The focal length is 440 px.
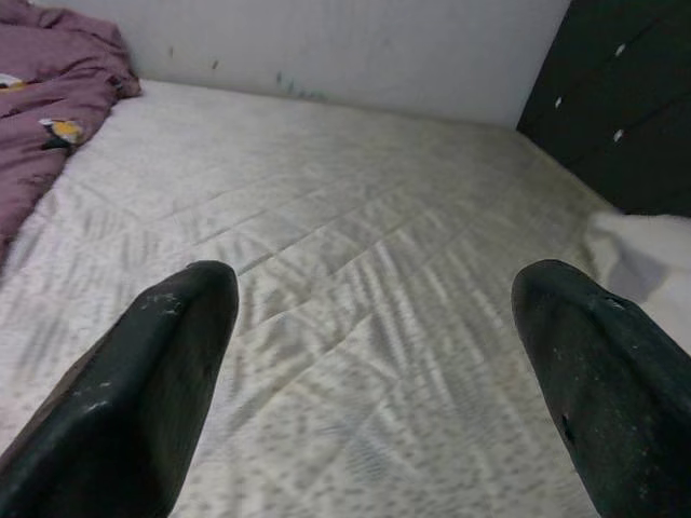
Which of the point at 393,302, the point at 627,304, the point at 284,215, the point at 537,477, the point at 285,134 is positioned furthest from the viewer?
the point at 285,134

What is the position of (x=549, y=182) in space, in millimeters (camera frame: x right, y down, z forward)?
(530, -202, 1157)

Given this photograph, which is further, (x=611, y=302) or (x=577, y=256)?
(x=577, y=256)

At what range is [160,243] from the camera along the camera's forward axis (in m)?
0.654

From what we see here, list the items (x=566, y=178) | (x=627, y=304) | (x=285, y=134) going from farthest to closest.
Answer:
(x=566, y=178)
(x=285, y=134)
(x=627, y=304)

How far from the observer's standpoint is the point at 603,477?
70mm

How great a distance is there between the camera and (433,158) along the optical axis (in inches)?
44.34

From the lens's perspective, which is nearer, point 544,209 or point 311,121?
point 544,209

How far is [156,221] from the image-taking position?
2.277ft

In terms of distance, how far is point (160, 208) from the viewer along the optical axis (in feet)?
2.371

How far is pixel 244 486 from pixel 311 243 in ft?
1.313

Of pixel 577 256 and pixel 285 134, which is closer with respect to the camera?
pixel 577 256

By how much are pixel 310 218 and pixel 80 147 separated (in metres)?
0.456

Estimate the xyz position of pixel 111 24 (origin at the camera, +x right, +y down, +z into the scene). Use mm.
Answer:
(-575, -574, 1068)

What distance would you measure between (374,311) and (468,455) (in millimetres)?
227

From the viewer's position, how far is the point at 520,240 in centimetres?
88.6

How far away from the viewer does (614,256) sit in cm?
76.0

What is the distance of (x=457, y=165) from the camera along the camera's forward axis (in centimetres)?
111.9

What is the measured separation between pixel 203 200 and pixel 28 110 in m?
0.395

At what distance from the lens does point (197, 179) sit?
0.814 metres

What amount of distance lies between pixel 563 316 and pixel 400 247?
2.277ft

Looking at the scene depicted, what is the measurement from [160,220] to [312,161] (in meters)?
0.383

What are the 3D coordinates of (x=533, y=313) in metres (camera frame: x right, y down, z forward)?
(0.039, 0.011, 0.093)
